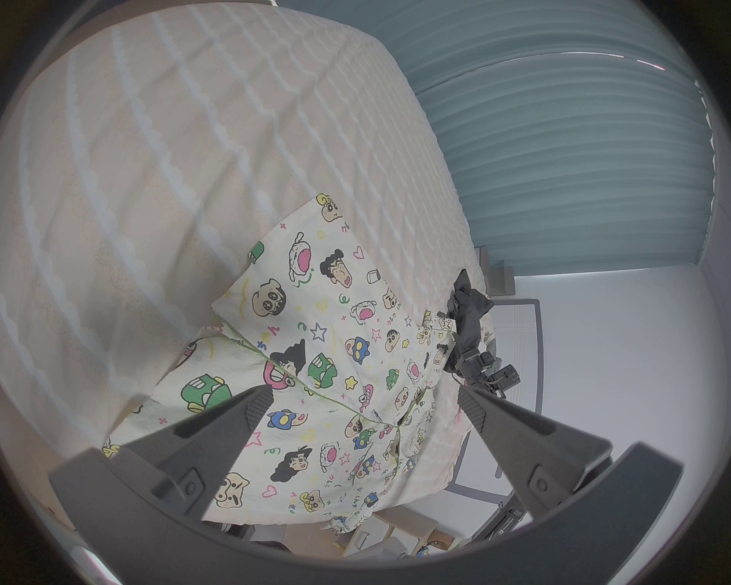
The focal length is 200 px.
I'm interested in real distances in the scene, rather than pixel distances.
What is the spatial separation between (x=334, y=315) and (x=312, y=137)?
286 millimetres

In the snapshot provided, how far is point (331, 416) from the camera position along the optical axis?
256mm

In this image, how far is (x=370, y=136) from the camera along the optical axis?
1.265ft

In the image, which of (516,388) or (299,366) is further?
(516,388)

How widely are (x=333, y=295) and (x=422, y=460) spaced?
63.9cm

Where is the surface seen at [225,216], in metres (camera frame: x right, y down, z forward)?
(-0.146, -0.080, 0.172)

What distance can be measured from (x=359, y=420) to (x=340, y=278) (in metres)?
0.237

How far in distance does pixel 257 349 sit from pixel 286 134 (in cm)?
28.8

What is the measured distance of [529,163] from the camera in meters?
0.877

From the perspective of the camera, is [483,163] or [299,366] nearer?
[299,366]

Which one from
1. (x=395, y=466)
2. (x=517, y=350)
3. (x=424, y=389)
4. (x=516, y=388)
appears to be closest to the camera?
(x=395, y=466)

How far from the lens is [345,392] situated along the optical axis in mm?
276

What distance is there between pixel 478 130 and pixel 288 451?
1589 mm

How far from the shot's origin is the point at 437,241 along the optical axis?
649mm

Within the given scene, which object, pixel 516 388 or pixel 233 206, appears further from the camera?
pixel 516 388

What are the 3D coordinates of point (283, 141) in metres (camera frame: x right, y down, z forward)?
(-0.115, -0.211, 0.221)

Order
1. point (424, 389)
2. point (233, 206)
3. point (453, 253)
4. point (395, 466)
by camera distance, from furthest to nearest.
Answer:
point (453, 253)
point (424, 389)
point (395, 466)
point (233, 206)

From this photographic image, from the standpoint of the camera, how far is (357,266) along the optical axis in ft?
1.025

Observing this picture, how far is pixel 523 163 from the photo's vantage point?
89.7 centimetres

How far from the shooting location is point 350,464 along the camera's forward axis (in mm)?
281

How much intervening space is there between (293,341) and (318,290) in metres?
0.079

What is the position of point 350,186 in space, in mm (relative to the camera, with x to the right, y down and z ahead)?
(-26, -190, 326)

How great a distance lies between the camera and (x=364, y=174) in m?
0.358
